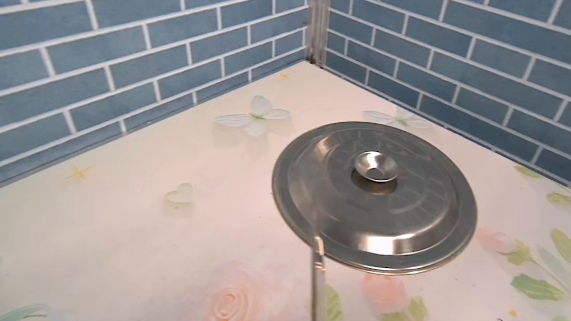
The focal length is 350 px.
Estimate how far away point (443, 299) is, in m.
0.352
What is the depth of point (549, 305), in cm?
35.7
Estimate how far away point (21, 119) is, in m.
0.414
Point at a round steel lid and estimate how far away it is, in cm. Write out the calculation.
Location: (365, 183)
Endpoints: (273, 168), (474, 226)
Apparent size = sqrt((474 - 273)**2 + (226 - 168)**2) = 209 px
Actual size ~ 25.5 cm
Depth = focal length * actual size / apparent size = 350 * 25.5 / 209 = 42.7 cm
